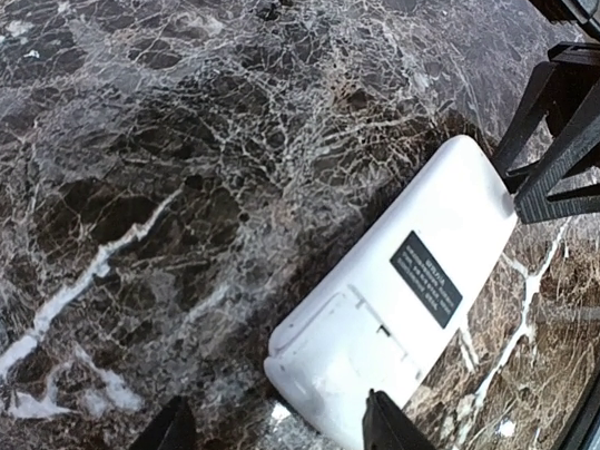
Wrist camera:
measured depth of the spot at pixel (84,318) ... 4 inches.
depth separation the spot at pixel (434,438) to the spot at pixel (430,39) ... 2 inches.
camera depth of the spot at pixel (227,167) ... 5 inches.
